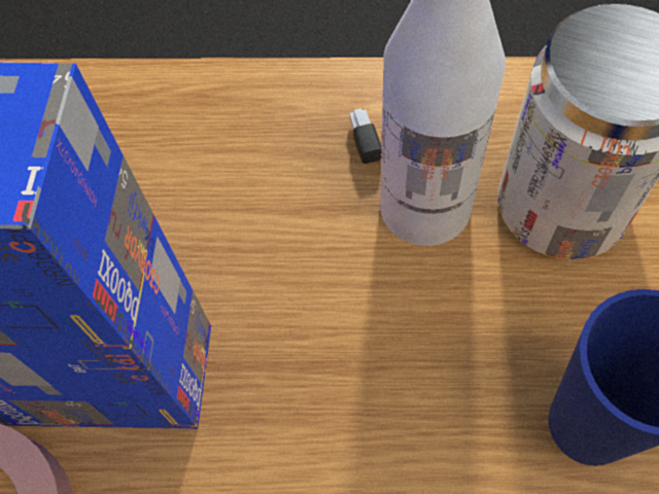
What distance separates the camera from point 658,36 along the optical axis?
35.4cm

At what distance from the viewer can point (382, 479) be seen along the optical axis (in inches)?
15.50

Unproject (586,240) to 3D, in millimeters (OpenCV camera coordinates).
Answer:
(153, -4, 422)

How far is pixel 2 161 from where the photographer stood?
0.729 feet

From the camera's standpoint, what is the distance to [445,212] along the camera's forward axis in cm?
42.6

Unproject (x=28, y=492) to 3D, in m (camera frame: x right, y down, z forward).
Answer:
(-0.153, 0.125, 0.378)

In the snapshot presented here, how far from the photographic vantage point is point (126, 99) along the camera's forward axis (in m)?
0.53

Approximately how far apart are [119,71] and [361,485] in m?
0.34

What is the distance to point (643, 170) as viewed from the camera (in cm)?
35.9

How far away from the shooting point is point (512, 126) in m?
0.50

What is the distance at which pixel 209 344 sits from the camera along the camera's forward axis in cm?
43.6

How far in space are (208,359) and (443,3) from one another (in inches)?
9.61

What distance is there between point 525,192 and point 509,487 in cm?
16.5

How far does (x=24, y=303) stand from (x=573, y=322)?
1.008 feet

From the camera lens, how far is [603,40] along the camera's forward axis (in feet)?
1.16

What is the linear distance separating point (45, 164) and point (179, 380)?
0.18m

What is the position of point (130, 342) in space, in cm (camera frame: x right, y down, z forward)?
(-8.0, 3.8, 29.7)
